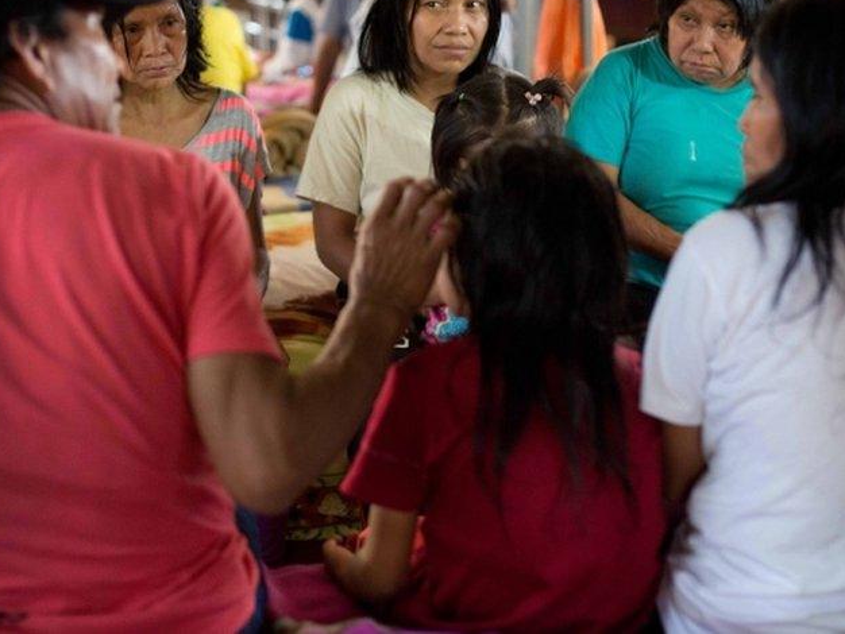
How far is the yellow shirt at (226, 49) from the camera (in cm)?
655.9
